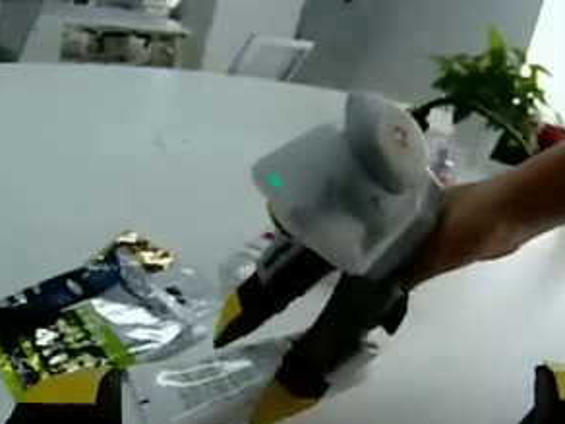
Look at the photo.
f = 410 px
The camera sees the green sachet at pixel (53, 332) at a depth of 26.2 centimetres.
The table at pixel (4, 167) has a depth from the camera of 43.9 centimetres.
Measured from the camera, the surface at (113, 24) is 206.2 centimetres away.
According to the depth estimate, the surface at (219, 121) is 79.1 centimetres from the camera.
